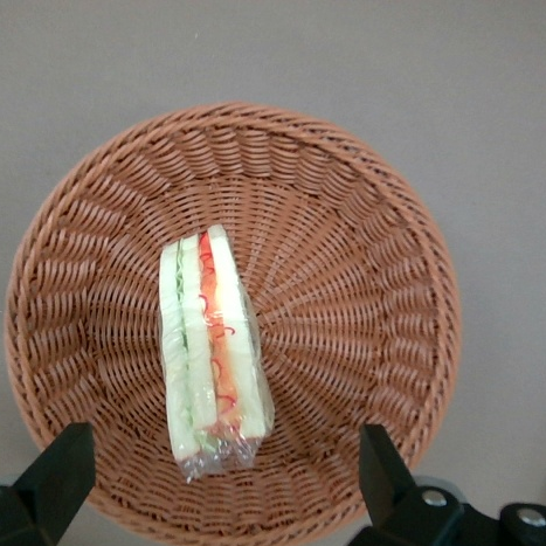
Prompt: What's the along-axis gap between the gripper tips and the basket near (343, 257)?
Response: Roughly 17.5 centimetres ahead of the tips.

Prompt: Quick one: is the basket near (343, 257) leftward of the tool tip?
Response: no

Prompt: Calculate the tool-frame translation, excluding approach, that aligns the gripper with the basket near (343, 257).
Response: You'd move 7.0 centimetres right and 4.5 centimetres up.

